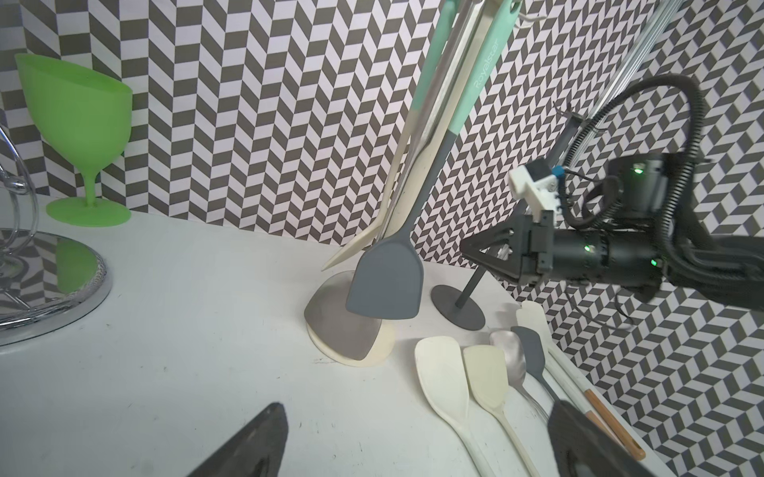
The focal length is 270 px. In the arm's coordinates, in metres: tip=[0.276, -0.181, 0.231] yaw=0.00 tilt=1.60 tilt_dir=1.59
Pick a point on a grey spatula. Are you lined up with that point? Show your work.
Grey spatula: at (385, 284)
Where the gripper would land, going straight down: below the image
Error right in the image ≈ 0.018 m
Error up in the image ≈ 0.218 m
Image right, in the arm's axes = (cos(yaw), sin(yaw)) = (cos(0.00), sin(0.00)) = (1.000, 0.000)
Image up, in the arm's axes = (-sin(yaw), cos(yaw)) = (0.000, 1.000)
Move = error right × image right + error up × image up = 0.018 × (1.000, 0.000) + 0.218 × (0.000, 1.000) = (0.018, 0.218) m
Target = tip + move = (0.276, -0.181) + (0.018, 0.218) = (0.294, 0.037) m
Distance to move = √(0.018² + 0.218²) = 0.219 m
Lined up (within 0.02 m)? 0.219 ≥ 0.02, so no
